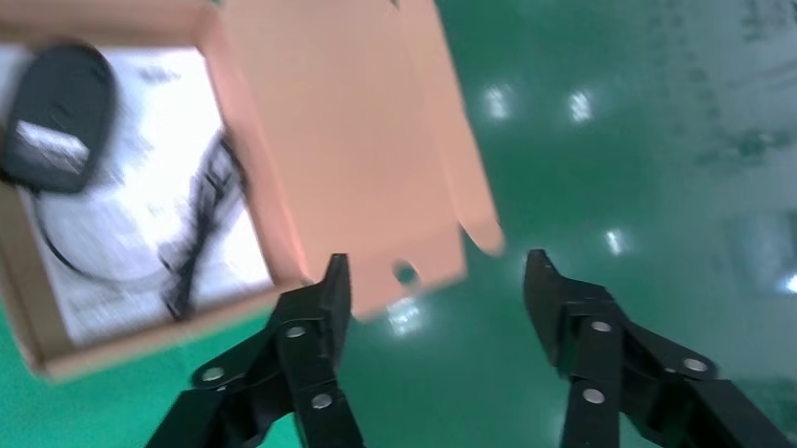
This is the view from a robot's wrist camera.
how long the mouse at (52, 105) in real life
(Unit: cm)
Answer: 10.6
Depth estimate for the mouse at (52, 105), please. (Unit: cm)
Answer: 29.7
